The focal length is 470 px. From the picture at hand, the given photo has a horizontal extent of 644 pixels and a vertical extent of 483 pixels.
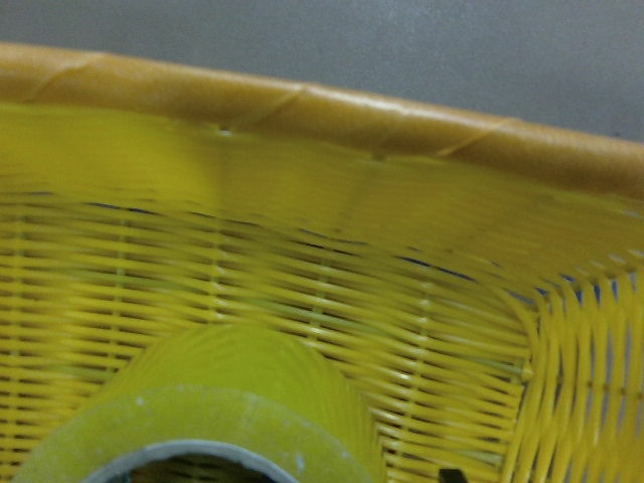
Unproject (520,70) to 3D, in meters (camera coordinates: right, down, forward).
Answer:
(0.070, -0.060, 0.165)

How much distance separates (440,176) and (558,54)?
0.09 m

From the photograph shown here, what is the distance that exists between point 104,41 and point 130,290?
0.09 metres

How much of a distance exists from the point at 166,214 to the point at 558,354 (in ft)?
0.46

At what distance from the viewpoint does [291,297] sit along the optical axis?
0.16m

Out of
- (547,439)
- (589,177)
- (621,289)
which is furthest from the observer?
(547,439)

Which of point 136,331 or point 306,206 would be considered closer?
point 306,206

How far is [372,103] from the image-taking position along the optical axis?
97 millimetres

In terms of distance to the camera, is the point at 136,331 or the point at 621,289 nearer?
the point at 621,289

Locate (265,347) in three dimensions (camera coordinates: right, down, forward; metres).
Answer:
(-0.018, 0.034, 0.146)

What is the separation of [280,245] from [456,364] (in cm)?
7.5

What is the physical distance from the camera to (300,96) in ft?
0.32

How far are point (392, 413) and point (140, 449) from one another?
0.290ft

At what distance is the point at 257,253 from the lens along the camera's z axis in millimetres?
161

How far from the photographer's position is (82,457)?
0.11 metres

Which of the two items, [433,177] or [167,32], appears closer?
[433,177]

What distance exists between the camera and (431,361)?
0.537ft

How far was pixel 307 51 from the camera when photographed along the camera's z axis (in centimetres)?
16.5

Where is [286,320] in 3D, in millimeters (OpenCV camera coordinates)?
(-13, 28, 163)

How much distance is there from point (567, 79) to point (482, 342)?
9.8 centimetres

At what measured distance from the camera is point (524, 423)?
0.16m

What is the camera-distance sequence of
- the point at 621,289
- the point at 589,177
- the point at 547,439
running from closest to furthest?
the point at 589,177 < the point at 621,289 < the point at 547,439

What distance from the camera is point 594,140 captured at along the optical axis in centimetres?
9.8
